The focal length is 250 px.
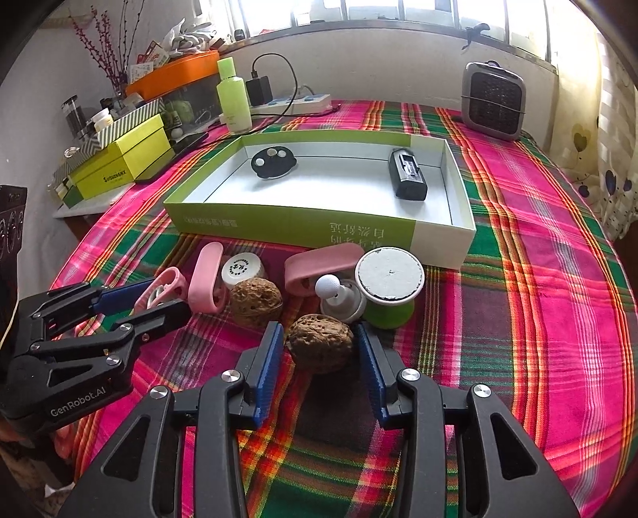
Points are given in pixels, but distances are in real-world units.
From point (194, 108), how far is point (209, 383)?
695 mm

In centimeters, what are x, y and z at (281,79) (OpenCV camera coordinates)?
(-9.7, -51.6, 52.4)

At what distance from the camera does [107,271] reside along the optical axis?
0.198m

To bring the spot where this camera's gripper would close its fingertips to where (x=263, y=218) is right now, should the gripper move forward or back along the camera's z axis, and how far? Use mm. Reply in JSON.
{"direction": "forward", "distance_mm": 30}

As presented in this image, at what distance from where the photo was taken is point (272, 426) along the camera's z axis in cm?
10.1

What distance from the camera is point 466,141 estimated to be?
11.01 inches

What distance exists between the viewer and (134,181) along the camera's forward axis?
33.8cm

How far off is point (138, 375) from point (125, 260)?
141 mm

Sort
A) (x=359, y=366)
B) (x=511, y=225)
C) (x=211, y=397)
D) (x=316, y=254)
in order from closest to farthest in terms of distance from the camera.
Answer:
1. (x=211, y=397)
2. (x=359, y=366)
3. (x=316, y=254)
4. (x=511, y=225)

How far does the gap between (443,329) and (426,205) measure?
4.33 inches

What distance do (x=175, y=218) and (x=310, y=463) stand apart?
21.1cm

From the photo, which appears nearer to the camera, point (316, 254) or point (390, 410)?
point (390, 410)

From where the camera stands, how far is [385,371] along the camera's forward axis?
0.080 m

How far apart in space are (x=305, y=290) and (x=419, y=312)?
67mm

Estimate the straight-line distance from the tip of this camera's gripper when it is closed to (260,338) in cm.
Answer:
3.3

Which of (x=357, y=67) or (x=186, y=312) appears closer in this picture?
(x=186, y=312)

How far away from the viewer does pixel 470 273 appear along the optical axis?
0.140m

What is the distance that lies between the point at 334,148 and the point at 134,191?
341mm

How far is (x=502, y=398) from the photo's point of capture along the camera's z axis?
3.44 inches

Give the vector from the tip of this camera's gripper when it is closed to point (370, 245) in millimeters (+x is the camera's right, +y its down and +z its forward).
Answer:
(32, -50, 21)

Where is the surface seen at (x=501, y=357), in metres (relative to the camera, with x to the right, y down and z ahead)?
(0.103, 0.051, 0.102)

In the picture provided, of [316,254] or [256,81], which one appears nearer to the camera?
[316,254]

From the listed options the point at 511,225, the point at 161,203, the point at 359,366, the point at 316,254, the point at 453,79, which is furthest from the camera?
the point at 453,79

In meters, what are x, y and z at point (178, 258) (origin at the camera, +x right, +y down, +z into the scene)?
(-0.120, -0.008, 0.189)

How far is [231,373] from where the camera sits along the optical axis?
7.7cm

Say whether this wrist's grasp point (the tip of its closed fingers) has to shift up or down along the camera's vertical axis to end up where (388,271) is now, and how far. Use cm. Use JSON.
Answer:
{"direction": "up", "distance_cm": 3.5}

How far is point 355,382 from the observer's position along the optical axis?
11.1 centimetres
